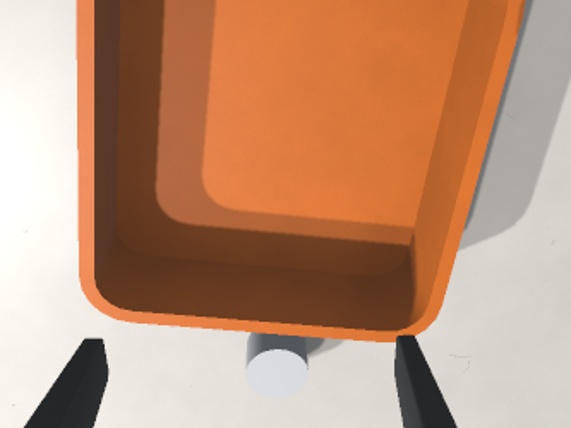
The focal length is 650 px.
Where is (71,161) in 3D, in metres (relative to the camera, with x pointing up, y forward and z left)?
(0.024, 0.293, 0.096)

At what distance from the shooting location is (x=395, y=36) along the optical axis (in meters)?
0.268

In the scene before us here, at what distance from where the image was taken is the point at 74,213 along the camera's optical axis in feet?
1.002

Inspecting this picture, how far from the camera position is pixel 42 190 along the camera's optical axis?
300mm

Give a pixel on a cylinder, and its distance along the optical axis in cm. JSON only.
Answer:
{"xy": [276, 363], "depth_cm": 32.2}

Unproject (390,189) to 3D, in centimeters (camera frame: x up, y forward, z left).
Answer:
(1.2, 30.1, -4.9)

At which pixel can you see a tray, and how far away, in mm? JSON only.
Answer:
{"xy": [280, 112], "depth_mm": 282}

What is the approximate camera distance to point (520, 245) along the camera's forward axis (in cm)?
32.1

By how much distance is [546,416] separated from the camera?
1.233ft

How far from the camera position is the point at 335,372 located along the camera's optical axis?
355 mm

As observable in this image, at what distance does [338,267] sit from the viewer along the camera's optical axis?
320 millimetres

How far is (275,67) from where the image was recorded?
0.894ft
